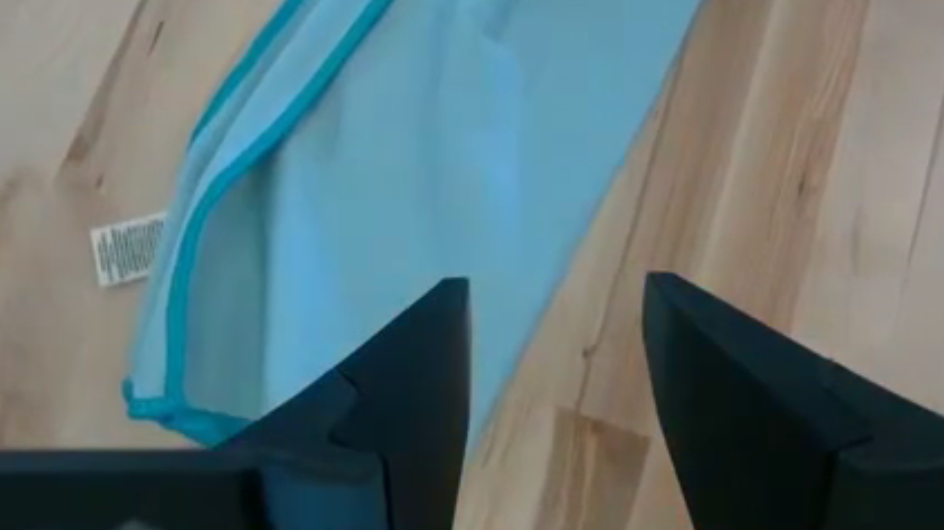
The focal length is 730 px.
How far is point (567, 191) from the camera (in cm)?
30.6
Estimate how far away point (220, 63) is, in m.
0.305
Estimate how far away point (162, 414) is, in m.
0.274
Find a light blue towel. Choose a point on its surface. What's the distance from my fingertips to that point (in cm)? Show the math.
Where the fingertips would meet: pixel (555, 308), depth ≈ 11.0 cm
Light blue towel: pixel (423, 117), depth ≈ 30.6 cm
Forward = object depth - fingertip depth = 30.6 - 11.0 = 19.6 cm
Right of the fingertips ≈ -3.7 cm
Down from the fingertips ≈ -4.6 cm
Distance = sqrt(forward^2 + right^2 + down^2) = sqrt(19.6^2 + (-3.7)^2 + (-4.6)^2) = 20.5 cm
